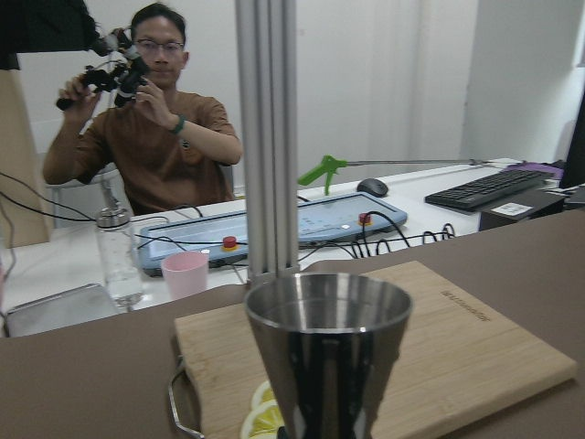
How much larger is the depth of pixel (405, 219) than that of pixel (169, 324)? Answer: It's 0.511m deeper.
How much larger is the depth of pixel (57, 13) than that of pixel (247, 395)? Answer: It's 0.528m deeper.
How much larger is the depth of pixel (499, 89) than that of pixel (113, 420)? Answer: It's 1.924m deeper.
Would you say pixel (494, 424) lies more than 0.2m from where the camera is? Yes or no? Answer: Yes
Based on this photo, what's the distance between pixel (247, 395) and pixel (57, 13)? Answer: My estimate is 0.915m.
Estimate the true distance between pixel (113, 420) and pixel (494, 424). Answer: About 0.319m, straight-line.
